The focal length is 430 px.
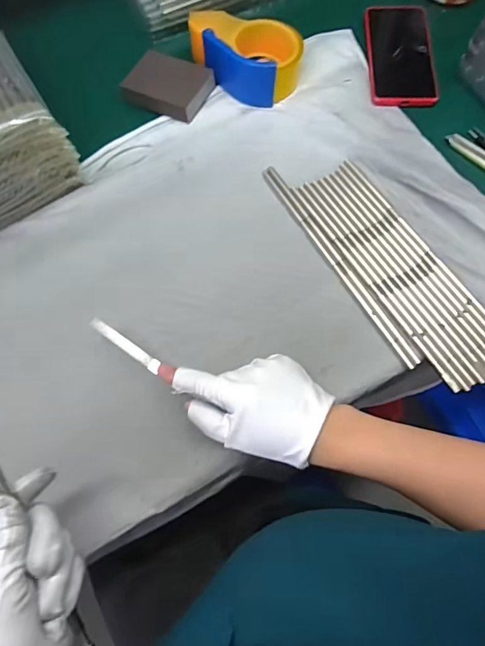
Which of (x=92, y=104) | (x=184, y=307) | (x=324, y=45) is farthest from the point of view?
(x=92, y=104)

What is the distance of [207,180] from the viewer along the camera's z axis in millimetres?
476

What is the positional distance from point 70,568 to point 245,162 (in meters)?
0.408

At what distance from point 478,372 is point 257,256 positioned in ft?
0.765

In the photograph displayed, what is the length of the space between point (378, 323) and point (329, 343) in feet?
0.165

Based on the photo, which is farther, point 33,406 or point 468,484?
point 33,406

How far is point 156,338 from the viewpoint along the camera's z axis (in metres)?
0.420

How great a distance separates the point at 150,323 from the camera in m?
0.427

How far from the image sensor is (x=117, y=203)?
0.465 metres

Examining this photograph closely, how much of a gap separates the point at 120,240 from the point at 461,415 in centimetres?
78.5

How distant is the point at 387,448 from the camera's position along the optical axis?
1.152 ft

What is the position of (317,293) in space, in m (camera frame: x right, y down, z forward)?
(0.074, -0.031, 0.433)

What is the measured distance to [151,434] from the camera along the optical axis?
394mm

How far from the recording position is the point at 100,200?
46.6cm

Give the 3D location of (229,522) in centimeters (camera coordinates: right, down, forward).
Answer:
(-1.6, 22.5, 51.2)

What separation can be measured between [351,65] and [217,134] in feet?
0.619

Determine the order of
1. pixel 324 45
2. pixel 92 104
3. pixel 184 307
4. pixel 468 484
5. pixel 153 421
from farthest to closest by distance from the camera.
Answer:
pixel 92 104
pixel 324 45
pixel 184 307
pixel 153 421
pixel 468 484

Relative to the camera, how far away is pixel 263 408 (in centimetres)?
34.1

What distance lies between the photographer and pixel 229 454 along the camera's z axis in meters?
0.391

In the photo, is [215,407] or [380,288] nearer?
[215,407]

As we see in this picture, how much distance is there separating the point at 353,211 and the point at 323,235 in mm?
45

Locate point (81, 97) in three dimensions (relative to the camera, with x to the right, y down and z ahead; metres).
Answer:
(-0.376, -0.526, 0.946)

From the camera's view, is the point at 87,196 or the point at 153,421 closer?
the point at 153,421
